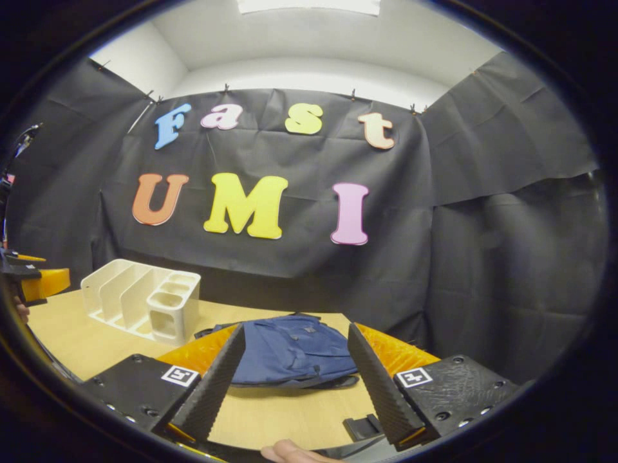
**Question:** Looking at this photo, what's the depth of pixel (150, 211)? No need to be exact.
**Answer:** Pixel (150, 211) sits about 32 in away.

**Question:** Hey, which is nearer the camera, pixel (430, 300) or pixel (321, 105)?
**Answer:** Pixel (430, 300) is closest.

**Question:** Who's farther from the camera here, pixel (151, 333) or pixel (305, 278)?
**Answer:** I'd go with pixel (305, 278).

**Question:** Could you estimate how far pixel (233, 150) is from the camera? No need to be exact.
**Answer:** It's 35 in away.

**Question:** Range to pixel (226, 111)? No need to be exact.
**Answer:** Looks like 37 in.

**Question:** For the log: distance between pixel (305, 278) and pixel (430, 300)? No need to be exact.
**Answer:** roughly 23 in

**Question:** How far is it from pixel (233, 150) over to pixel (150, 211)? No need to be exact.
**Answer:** That's roughly 20 in.

